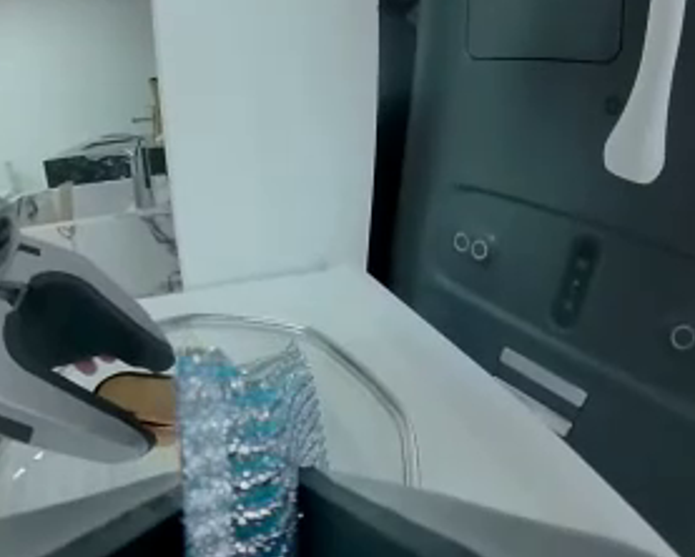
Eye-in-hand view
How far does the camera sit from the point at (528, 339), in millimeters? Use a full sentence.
Looking through the camera, the point at (528, 339) is about 402 millimeters away.
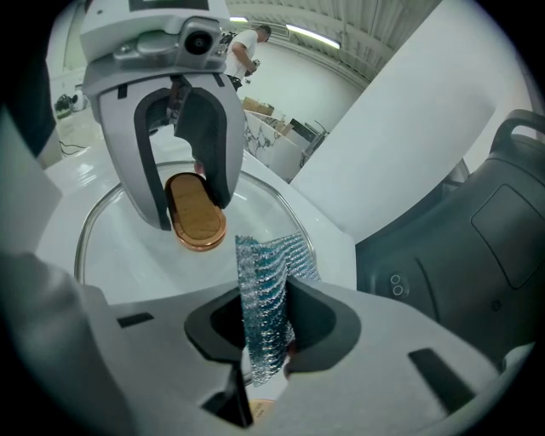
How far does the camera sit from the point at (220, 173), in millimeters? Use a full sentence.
Looking through the camera, the point at (220, 173) is about 90 millimeters away.
